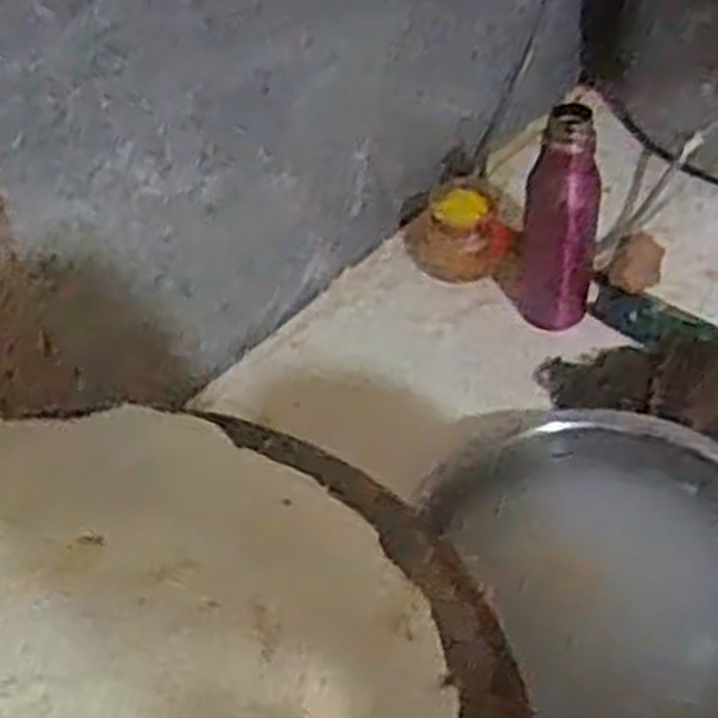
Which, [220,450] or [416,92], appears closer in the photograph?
[220,450]

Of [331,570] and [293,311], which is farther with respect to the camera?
[293,311]

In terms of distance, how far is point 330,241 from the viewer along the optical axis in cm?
127.7

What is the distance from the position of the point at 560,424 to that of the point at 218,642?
0.466 meters

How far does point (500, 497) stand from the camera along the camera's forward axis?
1006 mm

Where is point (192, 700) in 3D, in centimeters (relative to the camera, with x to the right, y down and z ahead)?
(-9.4, 19.5, 64.6)

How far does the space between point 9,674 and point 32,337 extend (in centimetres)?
39.3

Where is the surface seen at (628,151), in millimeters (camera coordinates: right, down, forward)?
(332, -253, 1399)

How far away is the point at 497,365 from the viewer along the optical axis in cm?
125.4

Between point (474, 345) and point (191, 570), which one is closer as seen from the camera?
point (191, 570)

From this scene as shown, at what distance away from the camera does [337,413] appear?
3.776 feet

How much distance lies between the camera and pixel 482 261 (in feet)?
4.194

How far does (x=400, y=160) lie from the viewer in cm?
129.8

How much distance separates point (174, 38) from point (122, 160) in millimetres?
117

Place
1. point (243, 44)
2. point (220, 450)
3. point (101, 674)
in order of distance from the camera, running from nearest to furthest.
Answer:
point (101, 674), point (220, 450), point (243, 44)

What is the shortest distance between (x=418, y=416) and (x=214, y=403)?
0.206 m

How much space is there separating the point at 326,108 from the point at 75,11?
0.364 metres

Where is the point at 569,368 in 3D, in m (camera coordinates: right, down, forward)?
(0.225, 0.011, 1.206)

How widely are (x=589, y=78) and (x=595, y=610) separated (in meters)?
0.750

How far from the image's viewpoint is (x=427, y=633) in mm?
656

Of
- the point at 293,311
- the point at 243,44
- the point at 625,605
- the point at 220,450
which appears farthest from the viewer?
the point at 293,311

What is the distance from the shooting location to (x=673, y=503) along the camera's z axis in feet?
3.235

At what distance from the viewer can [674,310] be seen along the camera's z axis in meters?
1.238
